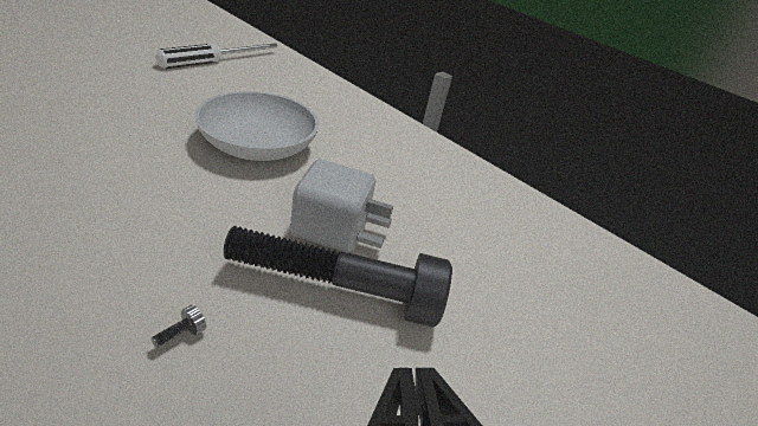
Prompt: Measure the sideways offset of the bolt located at (351, 271) from the jaws. (in metres) Roughly is fine.
Response: Left by 0.02 metres

Prompt: In the wrist camera's image, what's the vertical gap between the bowl located at (256, 124) and the gripper's pointing direction? (in metres) Roughly is fine.
Response: Up by 0.07 metres

Prompt: Estimate the straight-line distance from the gripper tips to the spot at (387, 373). (in metres) Roughly is fine.
Response: 0.12 metres

Prompt: Give me the side offset to the bolt located at (186, 324), measured from the fingertips. (in metres) Roughly is fine.
Response: Left by 0.10 metres

Prompt: Does the plug located at (338, 207) lie closer than 0.2 metres to the tips of the claw?
Response: Yes

Prompt: Is the bowl located at (256, 124) on the left or right of the gripper as seen in the photo?
Response: Left

